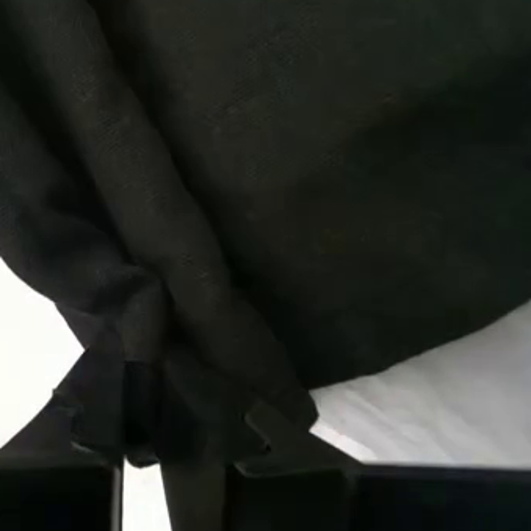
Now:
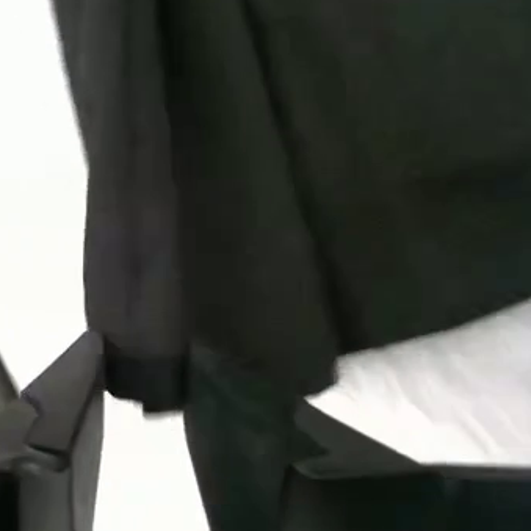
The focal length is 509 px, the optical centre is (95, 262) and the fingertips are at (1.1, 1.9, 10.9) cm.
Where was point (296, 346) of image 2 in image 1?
[251, 356]
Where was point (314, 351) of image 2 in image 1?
[271, 366]
